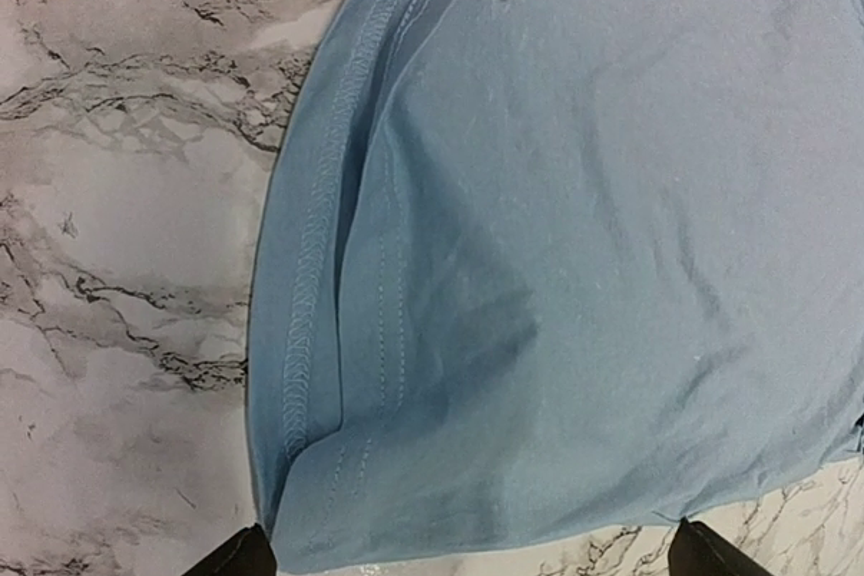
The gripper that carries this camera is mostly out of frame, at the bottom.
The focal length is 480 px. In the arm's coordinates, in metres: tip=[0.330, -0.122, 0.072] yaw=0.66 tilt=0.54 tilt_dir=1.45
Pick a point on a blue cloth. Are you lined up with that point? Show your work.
Blue cloth: pixel (588, 281)
Spot straight below the gripper: (397, 462)
Gap right in the picture ≈ 0.075 m
Gap up in the picture ≈ 0.058 m
Picture right, in the arm's axes = (cos(yaw), sin(yaw)) = (cos(0.66), sin(0.66)) = (0.790, 0.613)
Picture up, in the arm's axes = (-sin(yaw), cos(yaw)) = (-0.613, 0.790)
Move = gap right × picture right + gap up × picture up = 0.075 × (0.790, 0.613) + 0.058 × (-0.613, 0.790) = (0.024, 0.092) m
Goal = tip + move = (0.330, -0.122) + (0.024, 0.092) = (0.354, -0.030) m
Length of the move = √(0.024² + 0.092²) = 0.095 m
Lined up (within 0.02 m)? 0.095 ≥ 0.02, so no
